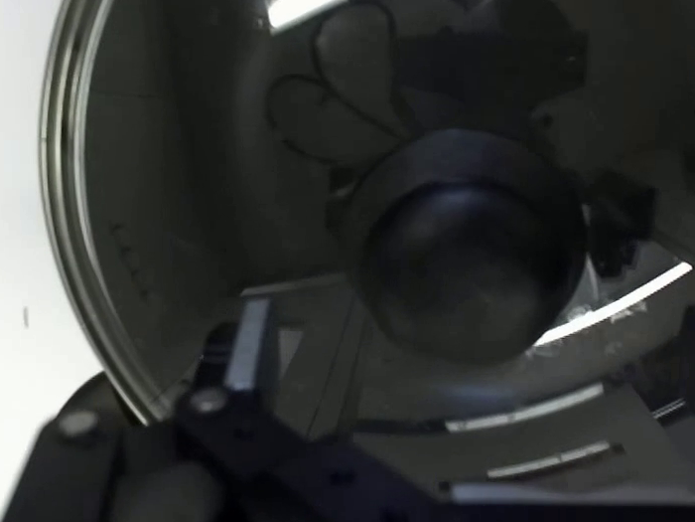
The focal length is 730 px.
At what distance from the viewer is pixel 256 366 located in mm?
128

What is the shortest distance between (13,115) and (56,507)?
0.305 m

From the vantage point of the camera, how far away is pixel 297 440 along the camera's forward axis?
0.104 m

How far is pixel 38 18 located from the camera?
330mm

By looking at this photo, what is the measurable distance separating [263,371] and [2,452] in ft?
1.203

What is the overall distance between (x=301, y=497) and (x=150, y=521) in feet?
0.115

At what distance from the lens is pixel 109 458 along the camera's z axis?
0.333 ft

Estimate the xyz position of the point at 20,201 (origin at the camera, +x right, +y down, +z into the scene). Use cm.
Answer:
(-16.6, -3.0, 36.7)

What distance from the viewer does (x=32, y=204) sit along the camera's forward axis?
36.6cm

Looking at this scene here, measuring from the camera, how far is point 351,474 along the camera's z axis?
0.093 metres

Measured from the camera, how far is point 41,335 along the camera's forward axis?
15.51 inches

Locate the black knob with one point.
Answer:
[466,272]

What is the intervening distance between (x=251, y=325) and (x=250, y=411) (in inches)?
1.22

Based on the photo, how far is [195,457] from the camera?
110 millimetres

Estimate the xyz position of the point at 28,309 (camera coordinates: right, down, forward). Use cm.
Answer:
(-17.1, 2.6, 39.0)

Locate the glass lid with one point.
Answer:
[516,109]
